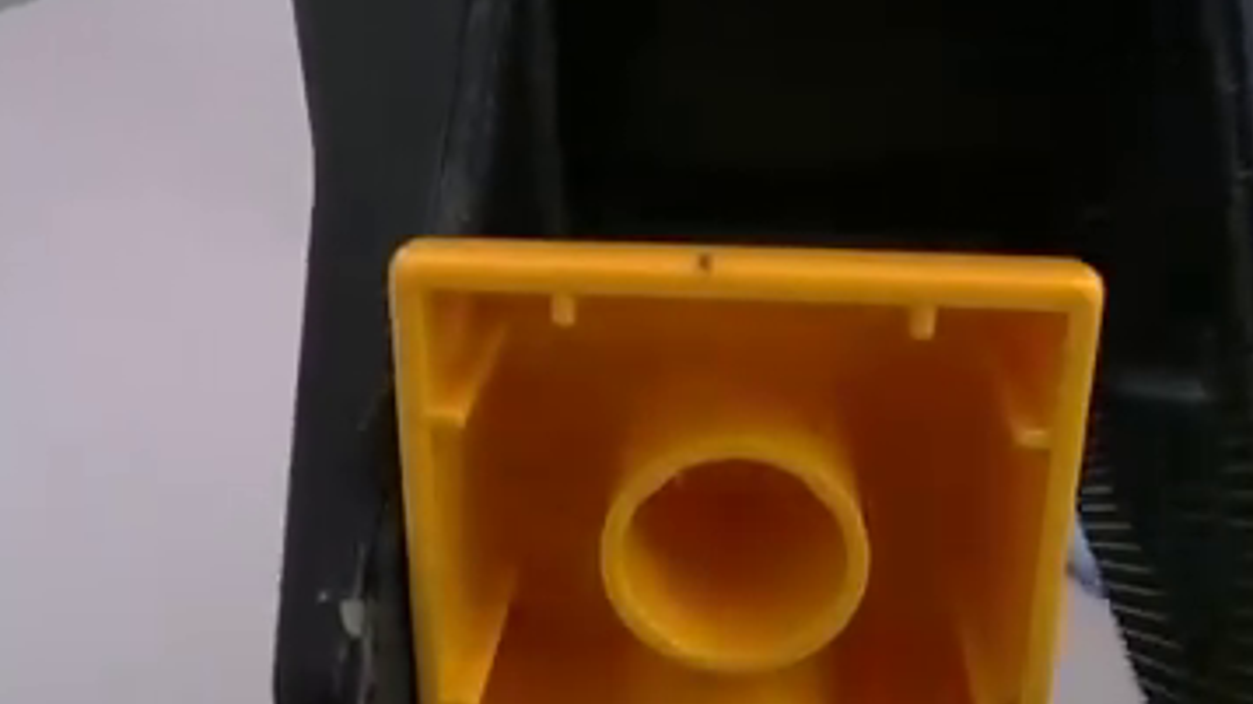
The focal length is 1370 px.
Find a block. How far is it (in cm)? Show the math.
Location: (733, 429)
Opposite edges: (418, 700), (1048, 700)
Size in the image = 1048 - 418 = 630 px
True size ≈ 3.2 cm
Depth = focal length * true size / size in the image = 1370 * 3.2 / 630 = 7.0 cm
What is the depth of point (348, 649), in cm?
6.5
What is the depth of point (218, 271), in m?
0.508
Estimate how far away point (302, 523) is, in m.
0.068
